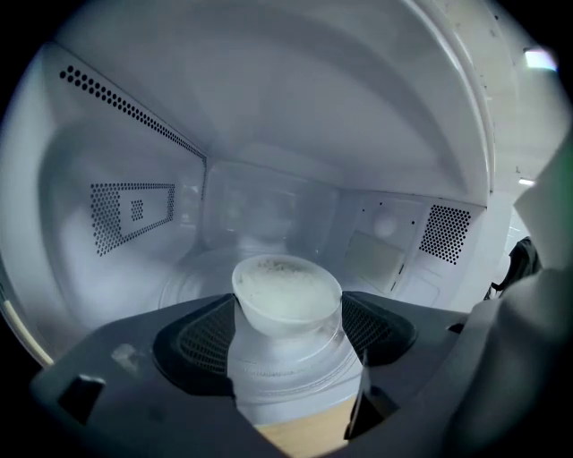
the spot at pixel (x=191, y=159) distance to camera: 162 mm.
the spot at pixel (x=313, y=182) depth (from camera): 263 mm.
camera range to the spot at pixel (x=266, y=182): 246 mm.
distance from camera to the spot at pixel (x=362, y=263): 201 mm.
